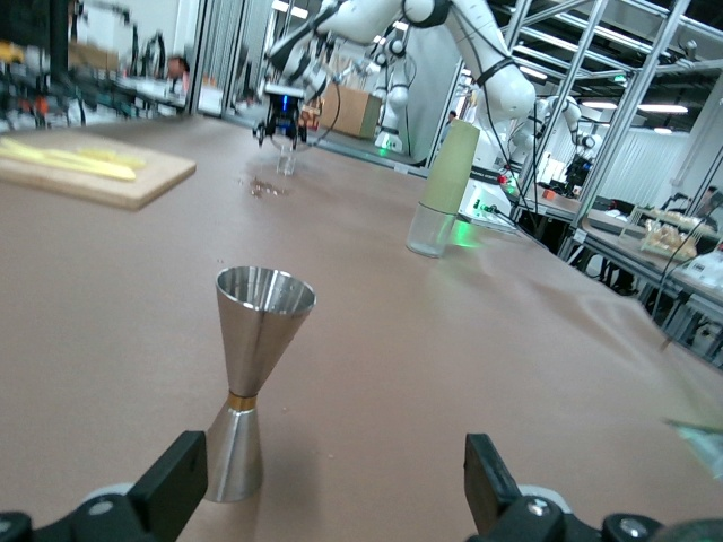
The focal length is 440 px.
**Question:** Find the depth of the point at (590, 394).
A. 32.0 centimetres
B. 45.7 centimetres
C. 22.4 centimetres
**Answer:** B

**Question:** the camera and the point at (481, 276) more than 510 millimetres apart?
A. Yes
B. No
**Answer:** A

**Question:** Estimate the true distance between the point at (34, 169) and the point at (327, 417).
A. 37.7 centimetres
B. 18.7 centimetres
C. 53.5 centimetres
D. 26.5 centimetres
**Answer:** C

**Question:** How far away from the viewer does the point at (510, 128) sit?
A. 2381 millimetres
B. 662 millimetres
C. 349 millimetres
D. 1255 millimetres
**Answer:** D

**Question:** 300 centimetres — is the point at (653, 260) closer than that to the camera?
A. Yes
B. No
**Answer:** A

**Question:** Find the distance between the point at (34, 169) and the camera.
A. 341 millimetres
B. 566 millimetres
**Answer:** B

